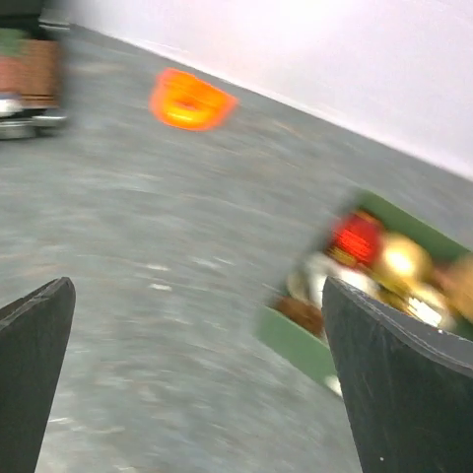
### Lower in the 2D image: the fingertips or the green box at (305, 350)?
the green box at (305, 350)

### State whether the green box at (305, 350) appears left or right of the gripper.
right

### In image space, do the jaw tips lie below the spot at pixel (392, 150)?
yes

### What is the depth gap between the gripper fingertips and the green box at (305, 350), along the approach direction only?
8.0 cm

